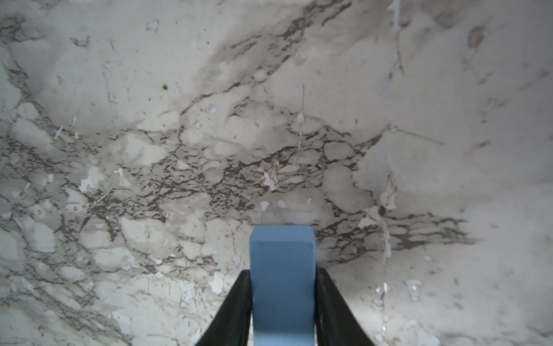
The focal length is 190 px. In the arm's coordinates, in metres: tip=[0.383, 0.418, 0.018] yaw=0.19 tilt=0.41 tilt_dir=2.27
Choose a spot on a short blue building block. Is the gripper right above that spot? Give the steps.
Short blue building block: at (282, 254)
Spot straight below the gripper: (279, 282)
Error right in the picture ~ 0.004 m
Error up in the picture ~ 0.019 m
Picture right, in the arm's axes = (cos(yaw), sin(yaw)) = (cos(0.19), sin(0.19)) = (0.982, 0.189)
Picture up, in the arm's axes = (-sin(yaw), cos(yaw)) = (-0.189, 0.982)
Move = error right * picture right + error up * picture up = 0.004 * (0.982, 0.189) + 0.019 * (-0.189, 0.982) = (0.000, 0.019) m
Goal = tip + move = (0.383, 0.418) + (0.000, 0.019) = (0.383, 0.437) m
Length of the move = sqrt(0.000**2 + 0.019**2) = 0.019 m
Lined up (within 0.02 m)? 0.019 < 0.02, so yes
